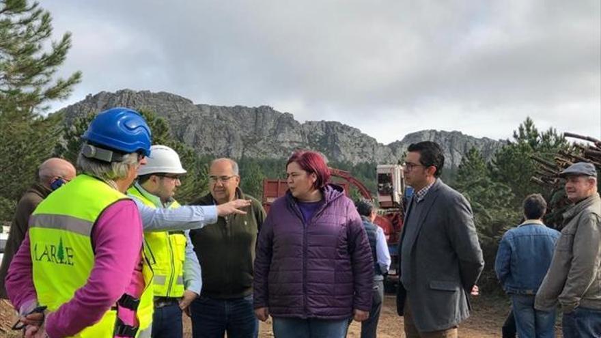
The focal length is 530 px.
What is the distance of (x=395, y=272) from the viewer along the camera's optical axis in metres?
11.8

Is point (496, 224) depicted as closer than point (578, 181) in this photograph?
No

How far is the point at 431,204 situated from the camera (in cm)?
346

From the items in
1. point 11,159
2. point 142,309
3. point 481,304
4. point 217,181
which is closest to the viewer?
point 142,309

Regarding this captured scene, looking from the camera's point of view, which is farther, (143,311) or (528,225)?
(528,225)

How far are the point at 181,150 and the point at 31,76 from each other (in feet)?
49.2

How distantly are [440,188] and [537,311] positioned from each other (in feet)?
8.39

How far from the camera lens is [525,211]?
18.0ft

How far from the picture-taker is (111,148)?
1.98 metres

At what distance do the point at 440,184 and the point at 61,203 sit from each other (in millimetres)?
2449

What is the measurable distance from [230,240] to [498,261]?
3125 millimetres

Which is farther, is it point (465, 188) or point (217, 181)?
point (465, 188)

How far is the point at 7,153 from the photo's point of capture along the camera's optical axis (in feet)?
48.1

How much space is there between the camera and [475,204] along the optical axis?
13.0m

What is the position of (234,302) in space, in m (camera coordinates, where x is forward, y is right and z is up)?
(3.75, -0.47, -0.94)

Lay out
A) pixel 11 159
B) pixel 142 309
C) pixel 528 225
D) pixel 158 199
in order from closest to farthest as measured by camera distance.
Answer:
1. pixel 142 309
2. pixel 158 199
3. pixel 528 225
4. pixel 11 159

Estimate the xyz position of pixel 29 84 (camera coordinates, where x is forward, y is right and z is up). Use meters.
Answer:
(13.84, -7.08, 2.21)

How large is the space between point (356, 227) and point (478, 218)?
9.66 m

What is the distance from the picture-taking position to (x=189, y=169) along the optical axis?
97.5 ft

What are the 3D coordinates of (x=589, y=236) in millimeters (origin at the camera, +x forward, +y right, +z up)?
(3559, 1940, -453)

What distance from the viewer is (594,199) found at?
3725mm

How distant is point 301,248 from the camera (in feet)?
10.6

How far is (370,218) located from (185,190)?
22244 millimetres
